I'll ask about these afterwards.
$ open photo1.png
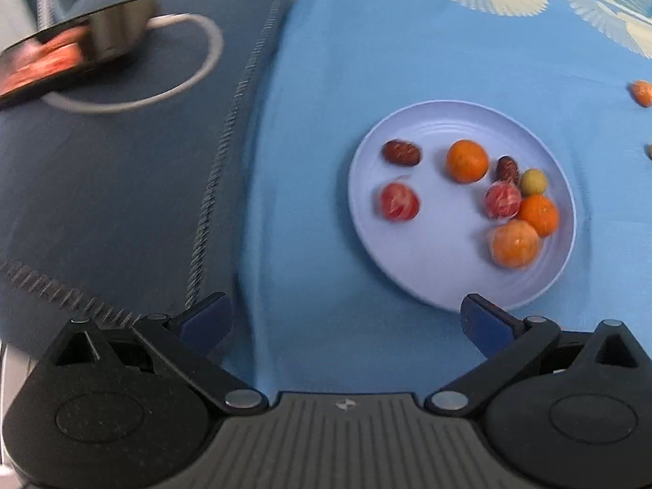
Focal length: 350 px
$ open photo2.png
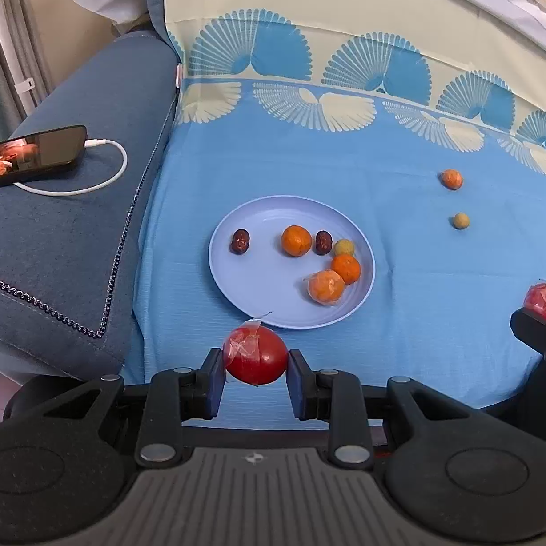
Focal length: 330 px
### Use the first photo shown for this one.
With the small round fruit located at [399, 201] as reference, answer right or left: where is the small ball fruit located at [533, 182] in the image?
Right.

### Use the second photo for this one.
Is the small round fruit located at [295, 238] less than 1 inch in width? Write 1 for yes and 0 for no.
0

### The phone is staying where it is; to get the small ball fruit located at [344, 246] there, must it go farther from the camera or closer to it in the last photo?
Closer.

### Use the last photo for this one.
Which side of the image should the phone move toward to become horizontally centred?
Right.

